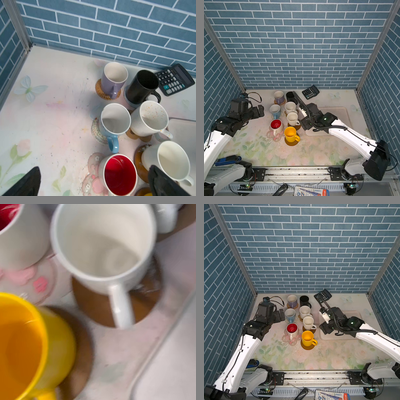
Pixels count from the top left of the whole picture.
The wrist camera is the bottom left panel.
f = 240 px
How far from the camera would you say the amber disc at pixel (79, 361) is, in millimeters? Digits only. 292
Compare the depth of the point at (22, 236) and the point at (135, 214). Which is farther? point at (22, 236)
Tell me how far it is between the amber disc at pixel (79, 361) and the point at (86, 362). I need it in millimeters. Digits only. 8
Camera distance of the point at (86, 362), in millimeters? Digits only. 290
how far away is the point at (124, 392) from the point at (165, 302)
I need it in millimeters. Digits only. 109
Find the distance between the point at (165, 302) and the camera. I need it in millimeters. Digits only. 296
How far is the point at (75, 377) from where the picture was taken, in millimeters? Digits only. 288
